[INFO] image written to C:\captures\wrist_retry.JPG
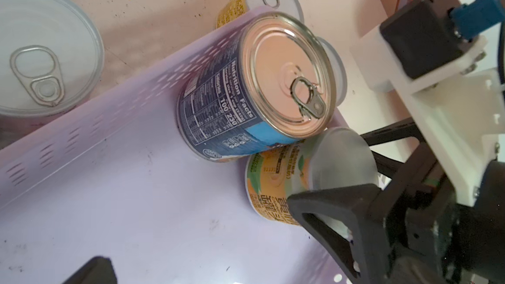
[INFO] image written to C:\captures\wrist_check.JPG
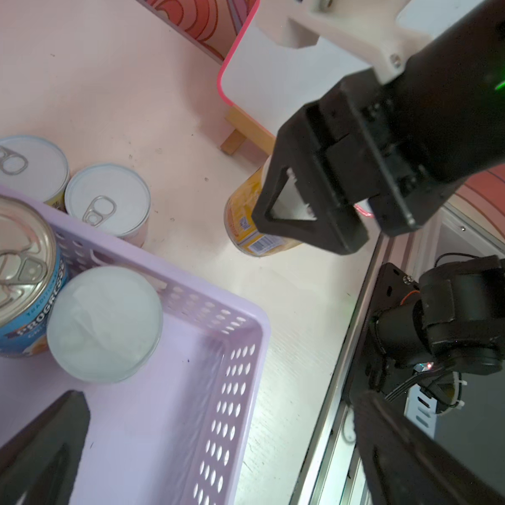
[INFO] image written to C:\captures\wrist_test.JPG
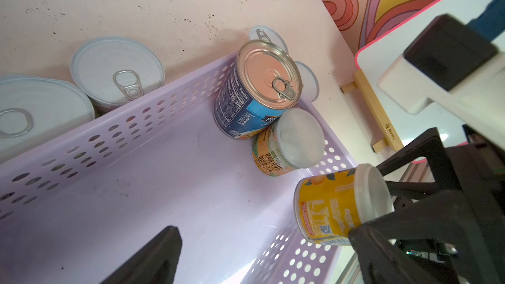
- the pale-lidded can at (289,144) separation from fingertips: 14 centimeters
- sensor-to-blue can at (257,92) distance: 20 centimeters
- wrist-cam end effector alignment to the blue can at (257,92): left: 1 centimeter, then up: 3 centimeters
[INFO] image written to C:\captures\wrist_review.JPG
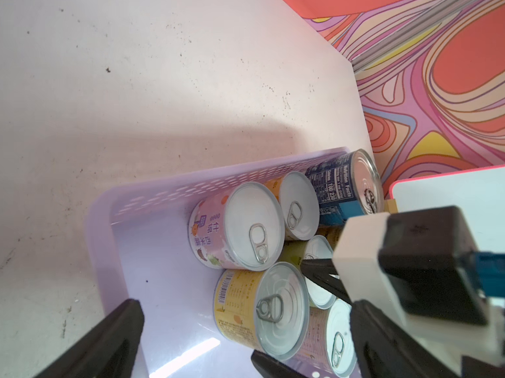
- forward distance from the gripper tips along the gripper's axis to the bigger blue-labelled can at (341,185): 16 centimeters
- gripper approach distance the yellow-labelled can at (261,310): 6 centimeters
